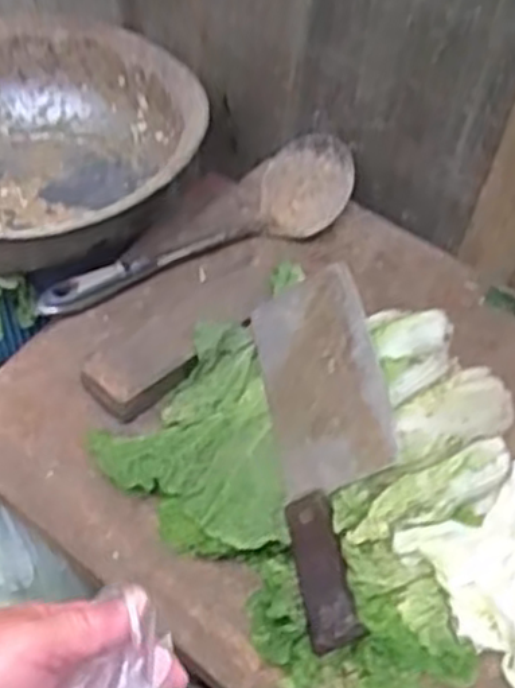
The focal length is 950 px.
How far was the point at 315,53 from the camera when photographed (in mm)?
856

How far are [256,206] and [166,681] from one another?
556 mm

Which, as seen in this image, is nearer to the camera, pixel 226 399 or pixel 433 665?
pixel 433 665

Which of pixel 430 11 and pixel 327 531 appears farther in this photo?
pixel 430 11

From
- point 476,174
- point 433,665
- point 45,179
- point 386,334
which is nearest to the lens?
point 433,665

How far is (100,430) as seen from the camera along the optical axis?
2.390ft

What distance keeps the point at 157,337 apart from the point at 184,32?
32.3cm

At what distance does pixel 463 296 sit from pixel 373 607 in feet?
0.990

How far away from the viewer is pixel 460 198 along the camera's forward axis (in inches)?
33.67

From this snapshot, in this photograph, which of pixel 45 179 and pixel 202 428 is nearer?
pixel 202 428

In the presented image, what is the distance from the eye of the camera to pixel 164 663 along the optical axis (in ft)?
1.333

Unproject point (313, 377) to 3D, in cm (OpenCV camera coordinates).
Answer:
(4.2, 2.5, 71.3)

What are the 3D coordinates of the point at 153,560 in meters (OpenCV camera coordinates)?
(-0.074, 0.155, 0.670)

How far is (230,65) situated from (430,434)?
43.1cm

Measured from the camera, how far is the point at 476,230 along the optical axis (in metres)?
0.857

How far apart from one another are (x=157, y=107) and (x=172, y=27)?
7.3 cm

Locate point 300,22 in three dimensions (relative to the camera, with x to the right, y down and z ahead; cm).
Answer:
(3.6, -27.4, 84.7)

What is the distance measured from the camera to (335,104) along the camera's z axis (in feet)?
2.867

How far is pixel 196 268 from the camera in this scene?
84.0cm

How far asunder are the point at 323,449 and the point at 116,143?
445 mm

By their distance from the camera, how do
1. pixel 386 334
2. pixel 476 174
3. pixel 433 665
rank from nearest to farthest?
pixel 433 665 < pixel 386 334 < pixel 476 174

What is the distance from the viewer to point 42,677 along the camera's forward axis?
385mm

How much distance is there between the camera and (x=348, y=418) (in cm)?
67.8
